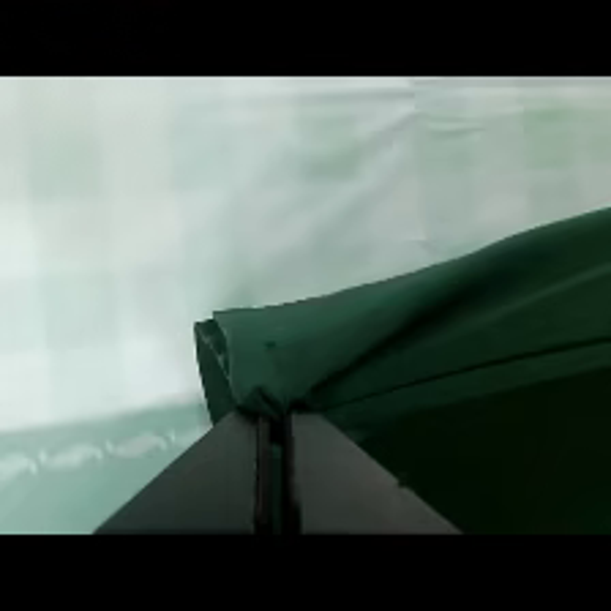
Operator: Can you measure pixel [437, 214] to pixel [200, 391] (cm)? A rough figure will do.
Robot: 19
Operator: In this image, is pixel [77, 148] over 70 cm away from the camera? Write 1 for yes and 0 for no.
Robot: 0
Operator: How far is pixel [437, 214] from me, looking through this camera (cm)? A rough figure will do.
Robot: 42
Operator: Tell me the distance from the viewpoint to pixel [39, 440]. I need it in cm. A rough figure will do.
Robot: 35
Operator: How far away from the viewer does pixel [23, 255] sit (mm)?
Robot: 357
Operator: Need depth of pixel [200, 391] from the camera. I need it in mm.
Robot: 376
